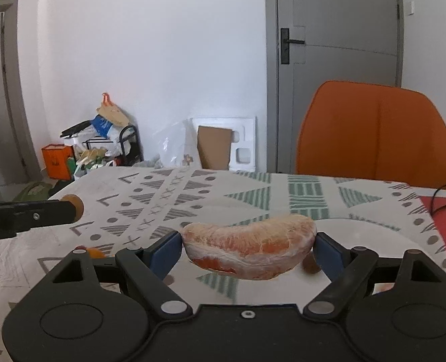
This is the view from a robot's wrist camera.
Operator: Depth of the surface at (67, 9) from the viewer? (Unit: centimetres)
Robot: 152.7 cm
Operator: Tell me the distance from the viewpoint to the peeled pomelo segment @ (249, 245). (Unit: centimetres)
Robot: 11.2 cm
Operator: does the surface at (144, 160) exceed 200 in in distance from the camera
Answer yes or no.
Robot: no
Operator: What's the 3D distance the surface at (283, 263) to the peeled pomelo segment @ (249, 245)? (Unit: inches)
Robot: 0.7 in
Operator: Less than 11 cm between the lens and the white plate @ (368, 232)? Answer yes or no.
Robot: no
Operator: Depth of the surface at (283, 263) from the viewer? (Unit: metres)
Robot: 0.109 m
